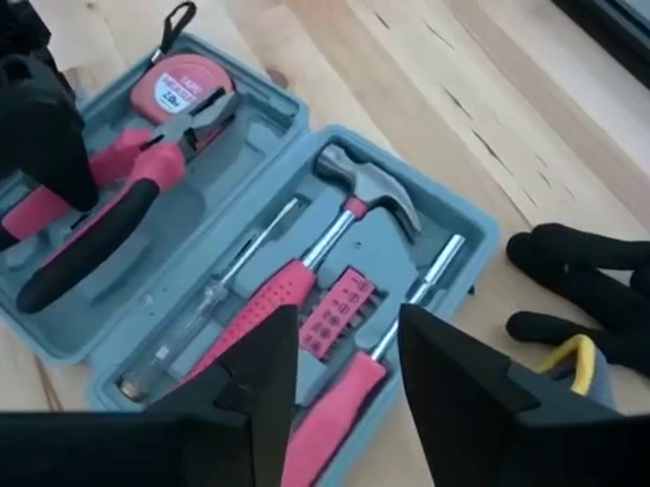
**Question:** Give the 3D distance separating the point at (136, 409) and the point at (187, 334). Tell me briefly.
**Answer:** Straight line: 43 mm.

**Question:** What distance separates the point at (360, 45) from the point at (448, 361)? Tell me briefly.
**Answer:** ~301 mm

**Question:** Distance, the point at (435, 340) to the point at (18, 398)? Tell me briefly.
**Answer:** approx 237 mm

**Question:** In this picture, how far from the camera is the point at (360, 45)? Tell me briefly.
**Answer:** Maybe 326 mm.

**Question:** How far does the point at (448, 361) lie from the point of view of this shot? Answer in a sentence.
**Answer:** It's roughly 76 mm from the lens.

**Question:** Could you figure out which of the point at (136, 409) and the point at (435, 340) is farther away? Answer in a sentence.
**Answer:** I'd go with the point at (136, 409).

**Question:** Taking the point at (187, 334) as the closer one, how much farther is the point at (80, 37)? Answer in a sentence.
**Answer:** Depth difference is 98 mm.

